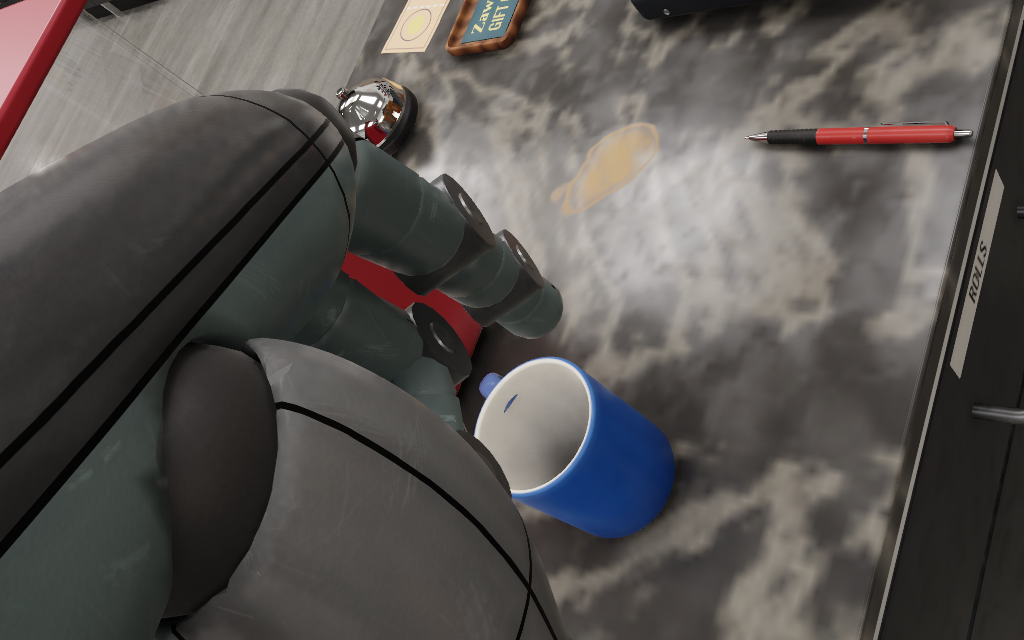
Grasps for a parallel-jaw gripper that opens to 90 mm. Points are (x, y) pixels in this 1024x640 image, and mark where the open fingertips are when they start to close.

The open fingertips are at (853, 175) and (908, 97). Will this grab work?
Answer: Yes

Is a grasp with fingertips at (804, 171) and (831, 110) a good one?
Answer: Yes

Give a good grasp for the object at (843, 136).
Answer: [[847, 161], [861, 118]]

